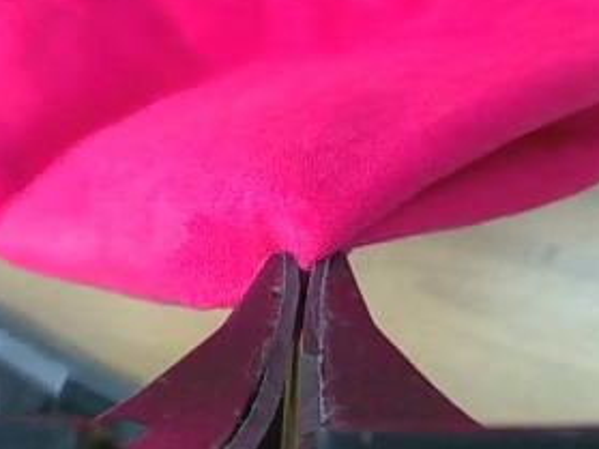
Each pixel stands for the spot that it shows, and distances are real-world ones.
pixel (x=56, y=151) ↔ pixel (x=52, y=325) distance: 37.3 centimetres
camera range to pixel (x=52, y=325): 55.7 centimetres
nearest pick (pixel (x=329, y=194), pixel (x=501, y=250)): pixel (x=329, y=194)
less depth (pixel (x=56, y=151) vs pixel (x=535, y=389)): pixel (x=56, y=151)
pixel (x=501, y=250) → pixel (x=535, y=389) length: 5.5 centimetres
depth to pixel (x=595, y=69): 22.6 centimetres
